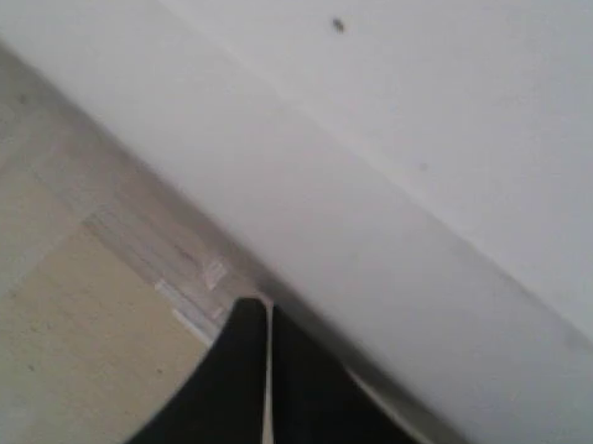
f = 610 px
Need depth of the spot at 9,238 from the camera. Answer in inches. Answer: 12.2in.
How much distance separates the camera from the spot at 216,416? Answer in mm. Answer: 78mm.
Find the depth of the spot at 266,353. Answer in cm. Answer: 10.2cm.
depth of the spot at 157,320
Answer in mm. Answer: 301mm.
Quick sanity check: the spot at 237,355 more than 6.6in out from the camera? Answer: No.
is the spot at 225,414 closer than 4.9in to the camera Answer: Yes.
